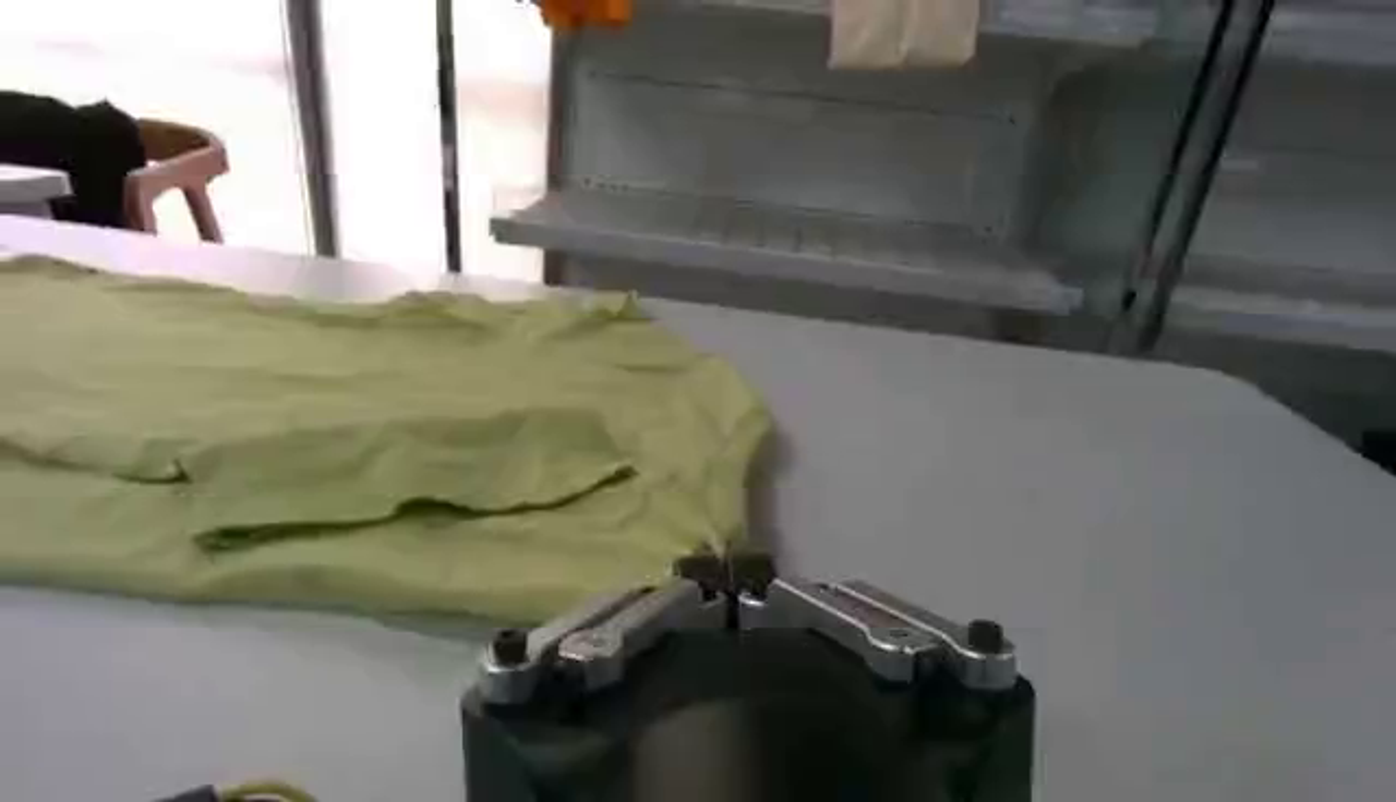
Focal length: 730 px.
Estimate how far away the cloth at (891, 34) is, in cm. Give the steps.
Real size: about 18.9 cm
Opposite edges: (832, 34), (976, 34)
Apparent size = 976 - 832 = 144 px
Depth = focal length * real size / apparent size = 730 * 18.9 / 144 = 95.8 cm
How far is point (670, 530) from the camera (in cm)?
28.8
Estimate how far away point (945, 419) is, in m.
0.421
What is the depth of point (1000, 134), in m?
1.313
